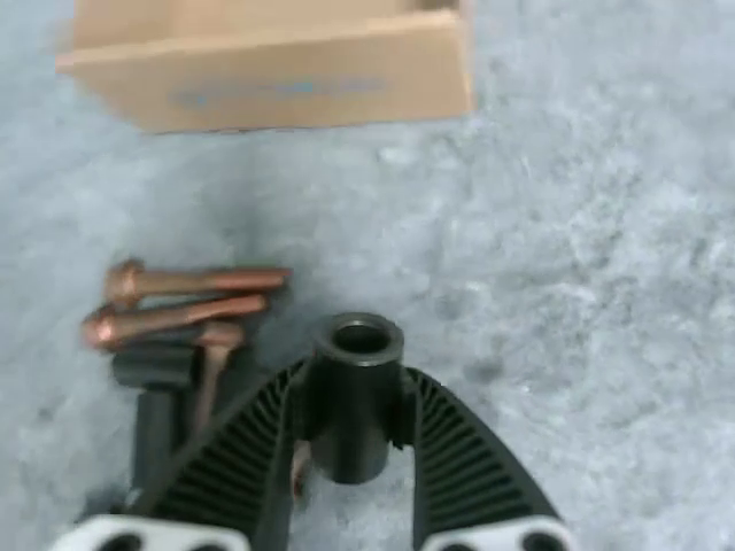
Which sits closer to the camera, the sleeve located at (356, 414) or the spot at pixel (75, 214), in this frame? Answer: the sleeve located at (356, 414)
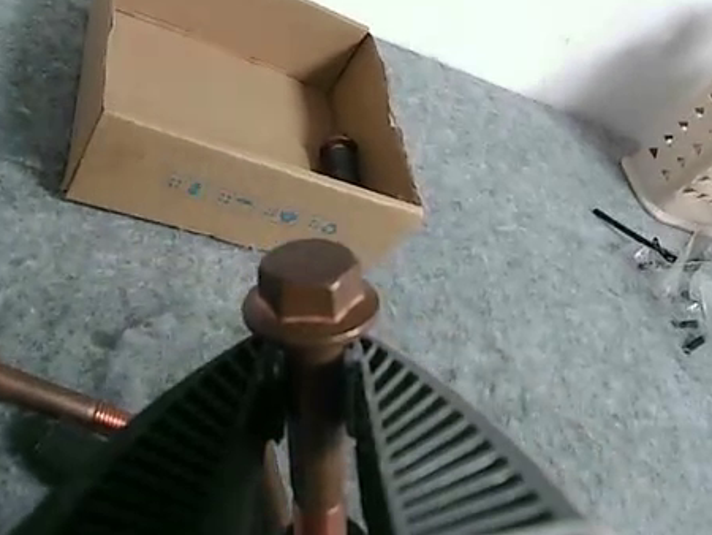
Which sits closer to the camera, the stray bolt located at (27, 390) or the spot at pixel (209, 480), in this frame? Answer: the spot at pixel (209, 480)
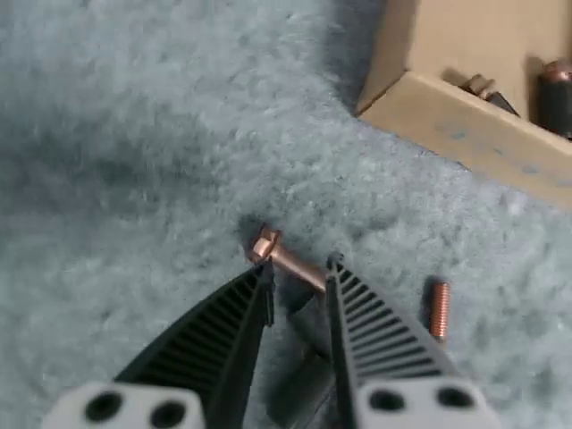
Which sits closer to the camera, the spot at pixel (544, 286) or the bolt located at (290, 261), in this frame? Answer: the bolt located at (290, 261)
